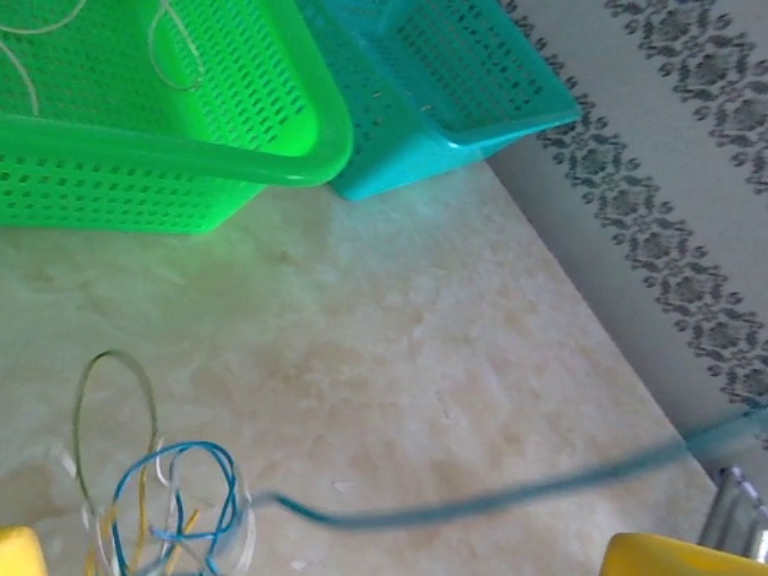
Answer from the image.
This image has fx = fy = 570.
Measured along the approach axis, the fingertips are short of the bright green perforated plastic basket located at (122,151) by 6 in.
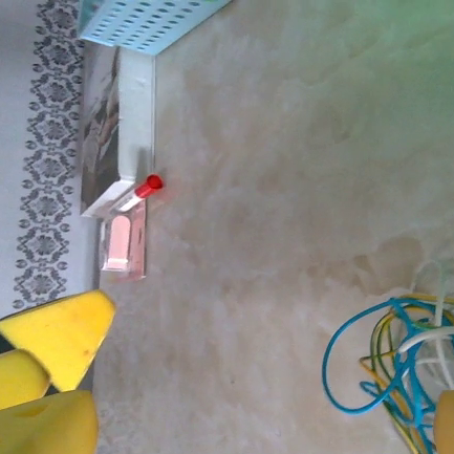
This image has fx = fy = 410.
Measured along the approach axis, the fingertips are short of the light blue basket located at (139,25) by 15 in.
